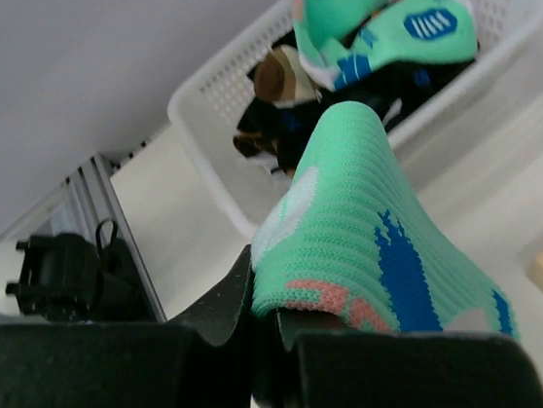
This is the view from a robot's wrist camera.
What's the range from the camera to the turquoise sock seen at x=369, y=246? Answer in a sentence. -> The camera is separated from the turquoise sock seen at x=369, y=246 by 9.4 centimetres.
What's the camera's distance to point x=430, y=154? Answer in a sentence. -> The distance between the camera and point x=430, y=154 comes out to 41.2 centimetres.
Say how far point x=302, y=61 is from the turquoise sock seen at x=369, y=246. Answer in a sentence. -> Going straight from point x=302, y=61 to the turquoise sock seen at x=369, y=246 covers 32.8 centimetres.
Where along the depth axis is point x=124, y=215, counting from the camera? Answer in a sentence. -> The distance between the lens and point x=124, y=215 is 58.0 centimetres.
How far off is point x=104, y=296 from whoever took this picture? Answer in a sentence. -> Looking through the camera, point x=104, y=296 is about 43.6 centimetres away.
